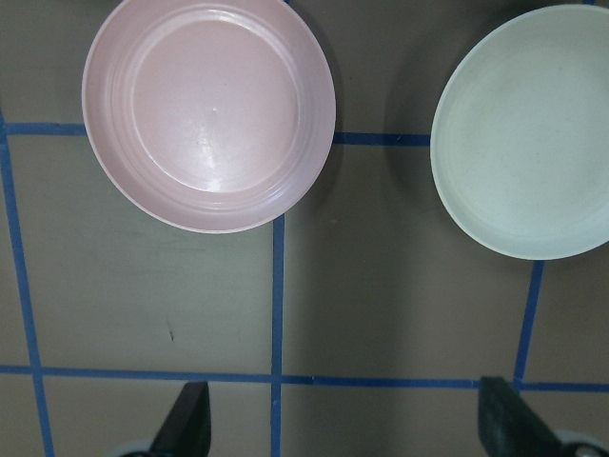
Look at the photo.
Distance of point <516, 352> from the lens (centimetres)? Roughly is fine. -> 43 centimetres
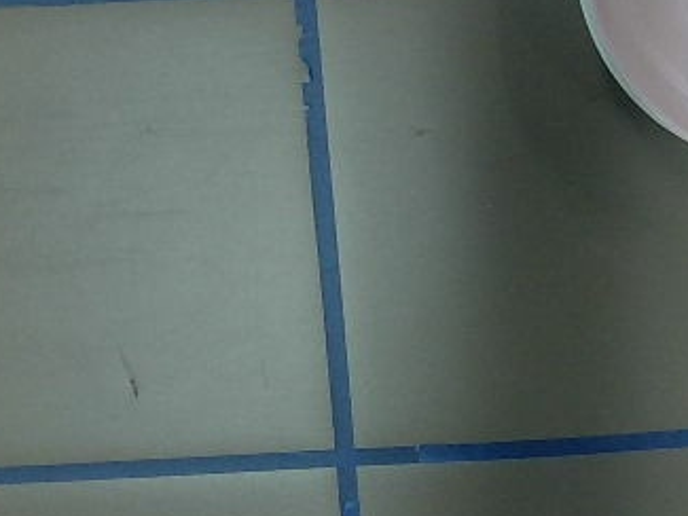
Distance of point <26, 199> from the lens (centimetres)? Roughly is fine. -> 49 centimetres
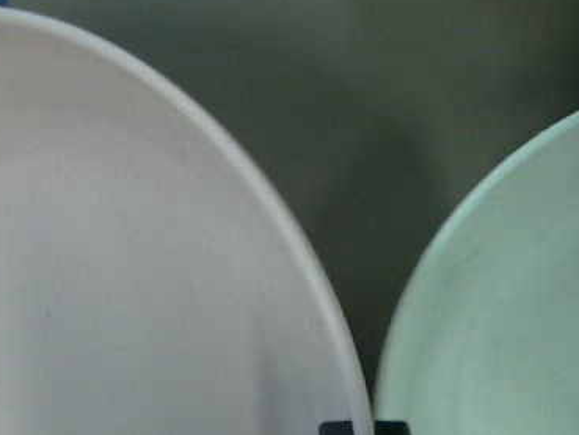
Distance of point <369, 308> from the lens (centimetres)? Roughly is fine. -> 22 centimetres
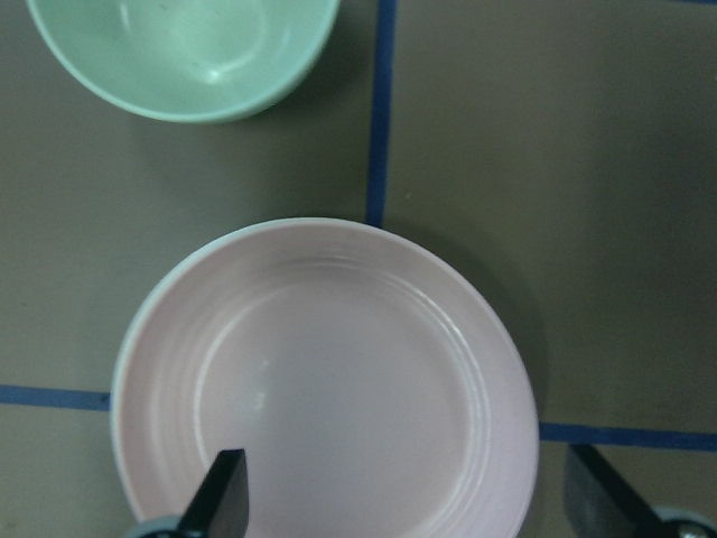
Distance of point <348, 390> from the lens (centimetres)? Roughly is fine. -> 27 centimetres
